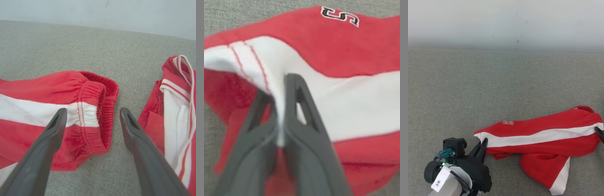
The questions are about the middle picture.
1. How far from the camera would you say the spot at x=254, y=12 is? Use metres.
The depth is 0.159 metres.
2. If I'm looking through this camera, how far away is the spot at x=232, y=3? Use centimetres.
Roughly 15.6 centimetres from the viewpoint.
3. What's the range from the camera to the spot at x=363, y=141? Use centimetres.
The spot at x=363, y=141 sits about 12.2 centimetres away.
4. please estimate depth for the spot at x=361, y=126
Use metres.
Maybe 0.123 metres.
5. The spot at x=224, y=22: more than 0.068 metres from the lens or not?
Yes
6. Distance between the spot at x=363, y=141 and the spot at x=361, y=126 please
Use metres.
I'd say 0.005 metres.
